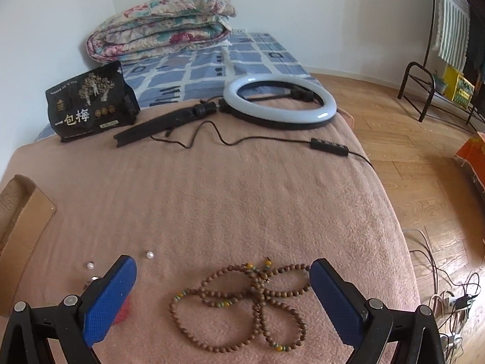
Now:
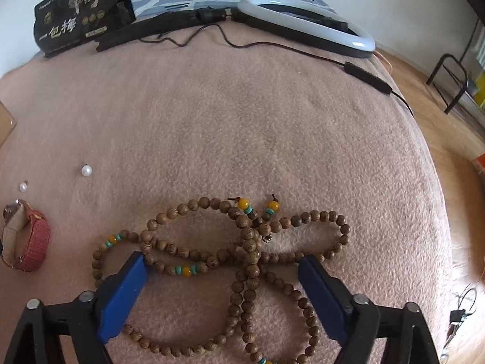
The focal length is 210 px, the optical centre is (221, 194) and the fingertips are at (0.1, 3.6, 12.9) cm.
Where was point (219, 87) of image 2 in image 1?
[225, 187]
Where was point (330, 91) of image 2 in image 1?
[299, 173]
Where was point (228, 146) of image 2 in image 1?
[238, 232]
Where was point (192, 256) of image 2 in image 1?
[229, 295]
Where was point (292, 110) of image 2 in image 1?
[274, 198]
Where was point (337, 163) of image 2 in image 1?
[304, 229]
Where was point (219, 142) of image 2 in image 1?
[233, 230]
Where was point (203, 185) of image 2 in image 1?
[228, 258]
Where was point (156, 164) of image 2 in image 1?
[198, 248]
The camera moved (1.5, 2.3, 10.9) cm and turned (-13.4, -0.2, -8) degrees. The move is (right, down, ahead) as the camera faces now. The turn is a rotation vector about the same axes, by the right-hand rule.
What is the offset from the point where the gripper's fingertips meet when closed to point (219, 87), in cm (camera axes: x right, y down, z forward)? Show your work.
Same point in image 1: (225, 187)
Lens distortion: too large to triangulate
Estimated depth ≈ 17.8 cm
Right of the camera ≈ -0.1 cm
Down from the camera ≈ -10.0 cm
From the fingertips = (right, down, depth) - fingertips = (-0.1, -10.0, 17.8) - (0.1, 3.6, 12.9) = (-0.2, -13.6, 4.9) cm
If I closed now, would that point be between the fingertips? no
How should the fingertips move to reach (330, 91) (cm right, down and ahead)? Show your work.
Same point in image 1: (299, 173)
Lens distortion: too large to triangulate
Estimated depth ≈ 17.5 cm
Right of the camera ≈ 11.2 cm
Down from the camera ≈ -10.5 cm
From the fingertips = (right, down, depth) - fingertips = (11.2, -10.5, 17.5) - (0.1, 3.6, 12.9) = (11.1, -14.1, 4.6) cm
If I closed now, would that point be between the fingertips? no
